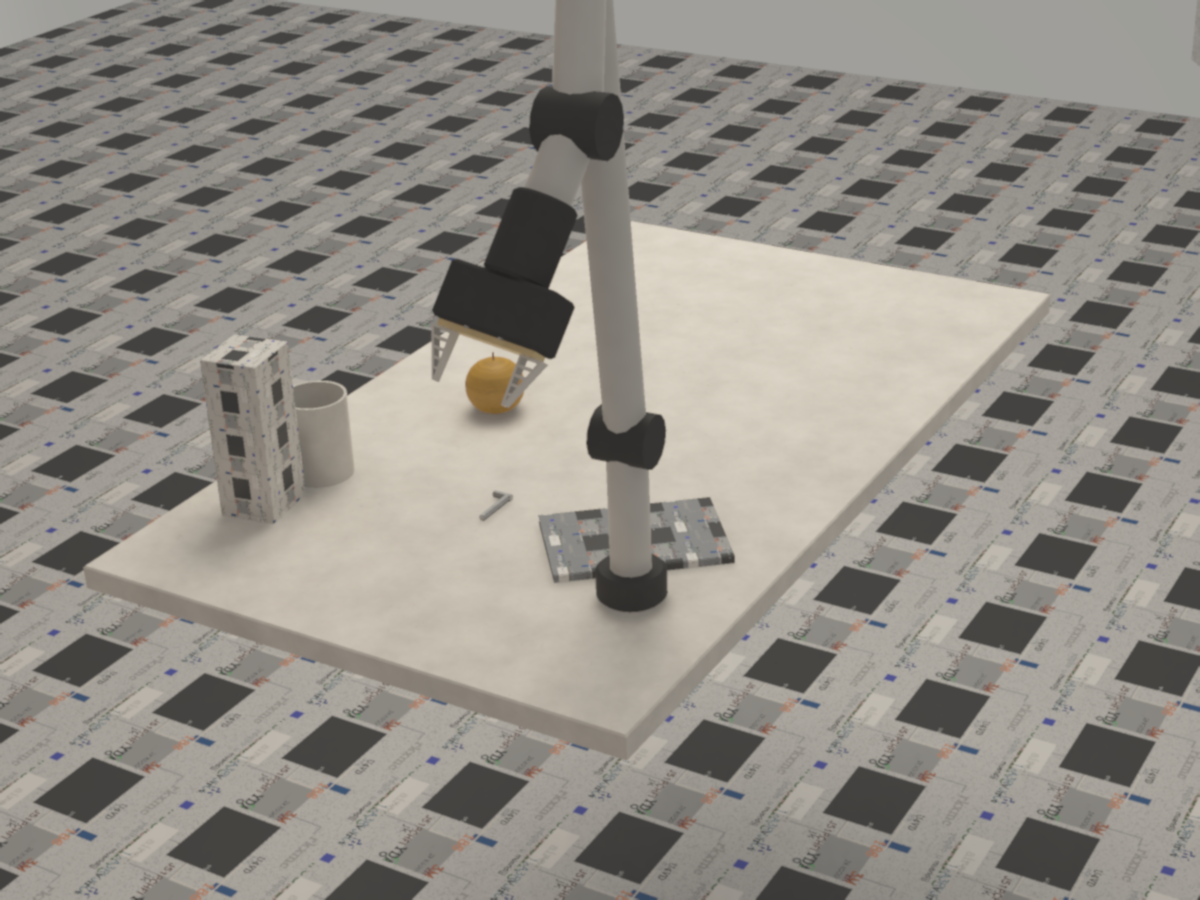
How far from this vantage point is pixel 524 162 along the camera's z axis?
6.15 m

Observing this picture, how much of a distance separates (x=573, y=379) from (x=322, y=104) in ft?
14.47

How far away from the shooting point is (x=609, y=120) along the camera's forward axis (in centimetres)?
169.1

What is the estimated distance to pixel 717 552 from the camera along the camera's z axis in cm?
215.1

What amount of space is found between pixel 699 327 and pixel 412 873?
103.9 centimetres

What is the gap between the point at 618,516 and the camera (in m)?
2.03

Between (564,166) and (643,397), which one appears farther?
(643,397)

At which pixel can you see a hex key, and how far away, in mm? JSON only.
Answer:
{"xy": [497, 505], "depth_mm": 2268}

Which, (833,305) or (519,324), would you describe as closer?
(519,324)

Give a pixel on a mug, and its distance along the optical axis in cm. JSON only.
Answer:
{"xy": [324, 433], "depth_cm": 230.7}

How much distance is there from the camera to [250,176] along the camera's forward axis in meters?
6.13

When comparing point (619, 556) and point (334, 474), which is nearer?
point (619, 556)

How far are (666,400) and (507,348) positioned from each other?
0.85 meters

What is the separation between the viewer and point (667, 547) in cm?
216.4

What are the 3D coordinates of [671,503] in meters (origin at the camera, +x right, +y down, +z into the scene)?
(0.080, 0.060, 2.251)

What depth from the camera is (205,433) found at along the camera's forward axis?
179.86 inches

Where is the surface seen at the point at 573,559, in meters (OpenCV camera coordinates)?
(-0.028, 0.117, 2.149)

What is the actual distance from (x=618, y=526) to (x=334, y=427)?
437 mm

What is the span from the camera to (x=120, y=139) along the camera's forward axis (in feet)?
21.32
